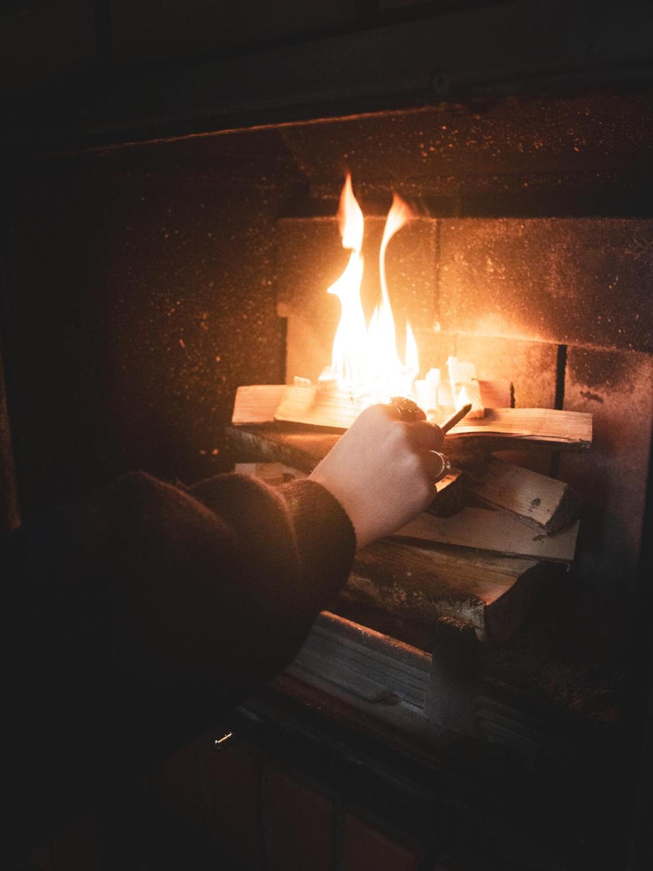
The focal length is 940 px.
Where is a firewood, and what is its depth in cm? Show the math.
Location: (478, 428)
Endpoints: (279, 405), (590, 433)
Apparent size = √((590 − 279)² + (433 − 405)²) = 312 px
Actual size ≈ 25.8 cm
Distance = focal length × actual size / apparent size = 940 × 25.8 / 312 = 77.7 cm
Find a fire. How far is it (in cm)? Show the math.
Location: (373, 339)
Endpoints: (347, 174), (373, 400)
Apparent size = √((373 − 347)² + (400 − 174)²) = 227 px
Actual size ≈ 21.9 cm
Distance = focal length × actual size / apparent size = 940 × 21.9 / 227 = 90.7 cm
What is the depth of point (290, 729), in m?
0.718
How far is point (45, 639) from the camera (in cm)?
51.6
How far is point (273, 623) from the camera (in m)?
0.554
